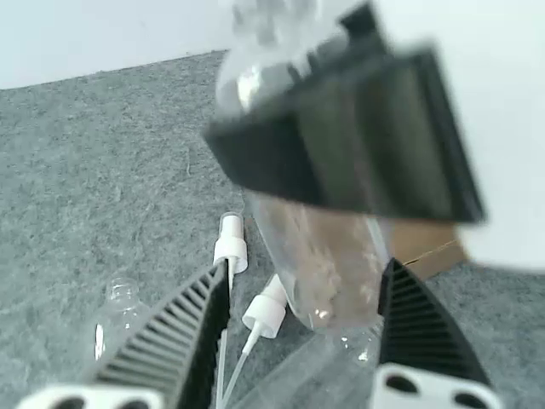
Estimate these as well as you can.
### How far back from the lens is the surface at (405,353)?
roughly 8.3 centimetres

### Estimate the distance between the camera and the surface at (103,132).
roughly 32.4 centimetres

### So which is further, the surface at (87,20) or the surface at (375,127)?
the surface at (87,20)

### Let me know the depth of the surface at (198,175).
roughly 29.5 centimetres

